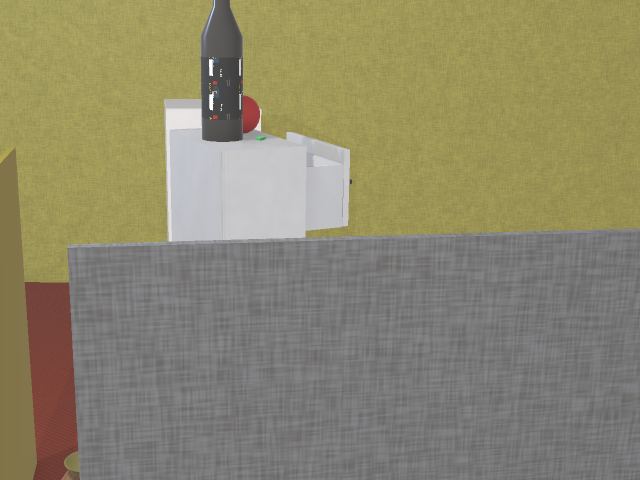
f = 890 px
**Question:** What's the camera's distance to pixel (256, 161)? Tell me briefly.
**Answer:** Around 1.54 m.

**Question:** between pixel (324, 163) and pixel (335, 131) which is further from camera
Answer in a sentence.
**Answer:** Pixel (335, 131) is the farther one.

**Question:** Could you tell me how far apart pixel (335, 131) and pixel (548, 118) really are? Tell me briefly.
**Answer:** Approximately 1.26 m.

**Question:** Does pixel (260, 72) or pixel (309, 176) sit farther from the camera? Answer in a sentence.
**Answer:** That would be pixel (260, 72).

**Question:** does the camera sit more than 3 m from pixel (129, 61)
(Y/N)
**Answer:** Y

**Question:** Compute the depth of pixel (548, 118) in camera coordinates. Tell me briefly.
**Answer:** Looks like 5.25 m.

